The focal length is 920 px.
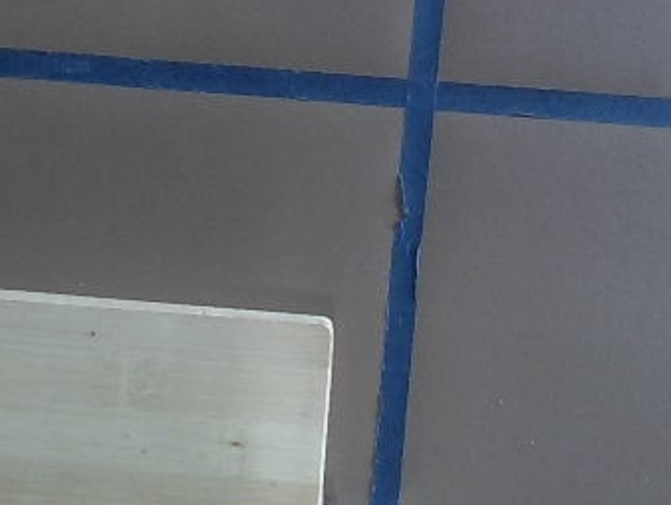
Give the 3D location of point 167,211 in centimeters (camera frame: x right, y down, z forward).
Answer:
(-5.9, -1.4, 32.3)

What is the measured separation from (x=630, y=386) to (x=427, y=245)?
8.7 cm

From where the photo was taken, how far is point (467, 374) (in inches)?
12.83

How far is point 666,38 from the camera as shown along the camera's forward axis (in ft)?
1.029

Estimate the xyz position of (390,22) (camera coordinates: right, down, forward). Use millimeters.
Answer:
(19, -80, 315)

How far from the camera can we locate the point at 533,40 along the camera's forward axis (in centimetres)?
31.5

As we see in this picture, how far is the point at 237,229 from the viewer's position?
323 millimetres

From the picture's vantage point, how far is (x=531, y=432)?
327mm

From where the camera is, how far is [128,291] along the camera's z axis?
0.325m

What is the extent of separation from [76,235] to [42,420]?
6.4cm

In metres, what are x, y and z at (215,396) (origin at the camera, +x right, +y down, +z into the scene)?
(-0.041, 0.049, 0.314)

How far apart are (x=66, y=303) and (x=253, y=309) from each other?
0.064 metres

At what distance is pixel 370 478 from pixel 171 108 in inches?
5.84

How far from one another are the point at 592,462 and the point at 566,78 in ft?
0.443

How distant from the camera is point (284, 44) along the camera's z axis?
317mm

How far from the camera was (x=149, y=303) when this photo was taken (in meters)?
0.320

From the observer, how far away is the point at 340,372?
32.6cm
